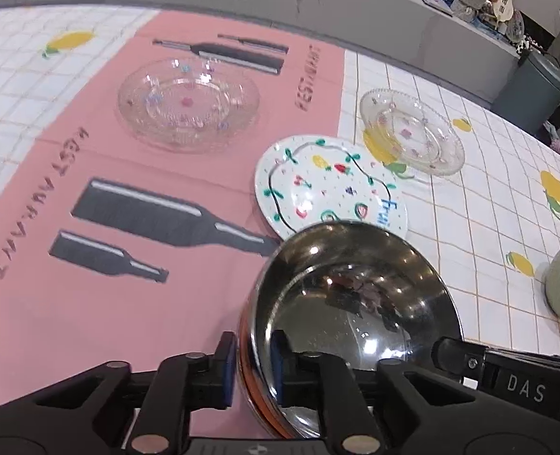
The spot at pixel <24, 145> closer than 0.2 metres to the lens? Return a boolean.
False
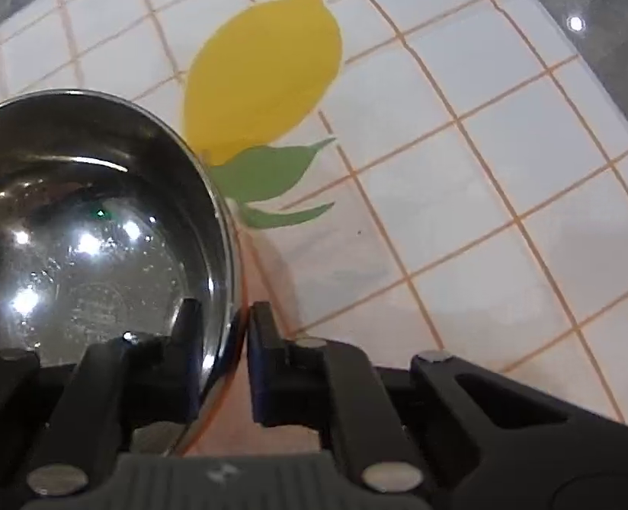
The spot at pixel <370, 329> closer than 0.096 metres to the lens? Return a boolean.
False
